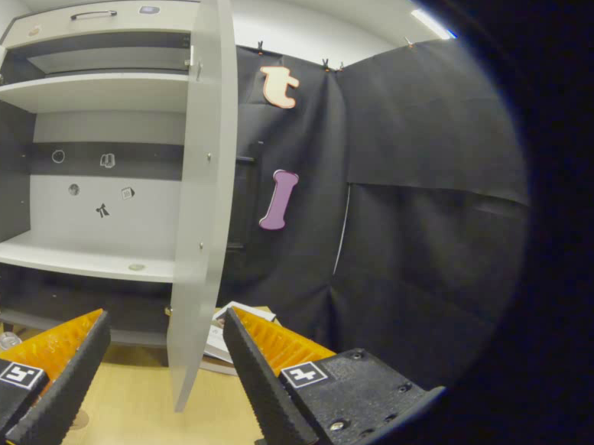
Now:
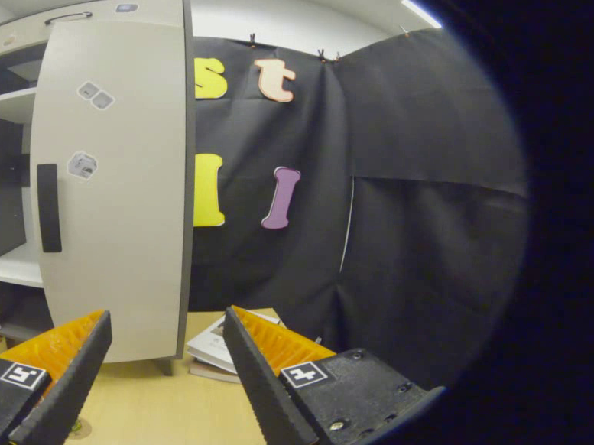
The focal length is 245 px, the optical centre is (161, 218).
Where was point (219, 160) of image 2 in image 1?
hidden
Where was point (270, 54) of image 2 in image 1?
[276, 62]
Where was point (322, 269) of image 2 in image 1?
[316, 270]
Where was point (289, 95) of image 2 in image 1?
[292, 101]
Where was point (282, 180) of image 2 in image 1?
[281, 183]
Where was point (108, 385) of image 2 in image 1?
[107, 375]
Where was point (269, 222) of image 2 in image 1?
[266, 223]
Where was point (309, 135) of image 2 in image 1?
[308, 141]
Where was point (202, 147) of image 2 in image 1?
hidden
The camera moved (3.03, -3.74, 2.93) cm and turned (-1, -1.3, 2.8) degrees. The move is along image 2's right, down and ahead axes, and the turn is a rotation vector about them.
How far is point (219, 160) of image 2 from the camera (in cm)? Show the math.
In image 1: hidden, so can't triangulate
Depth ≈ 91.1 cm
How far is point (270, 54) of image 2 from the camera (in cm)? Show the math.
In image 1: (276, 62)
Lens distortion: too large to triangulate
Depth ≈ 78.4 cm
